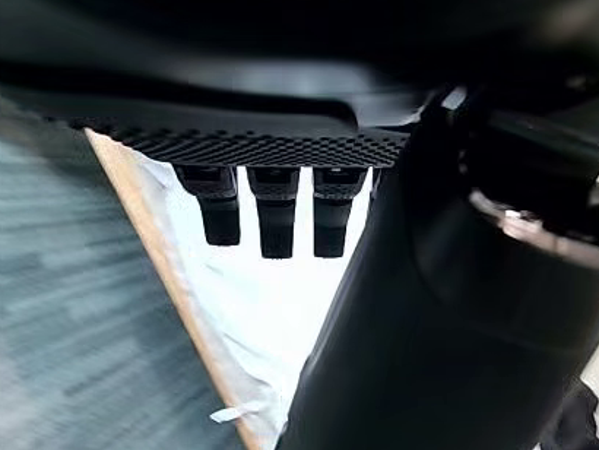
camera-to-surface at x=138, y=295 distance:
96.5 cm.
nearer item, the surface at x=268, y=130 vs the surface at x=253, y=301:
The surface at x=268, y=130.
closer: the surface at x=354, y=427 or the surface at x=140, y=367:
The surface at x=354, y=427.
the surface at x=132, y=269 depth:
98.9 cm.
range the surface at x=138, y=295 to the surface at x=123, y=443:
30.4 cm.
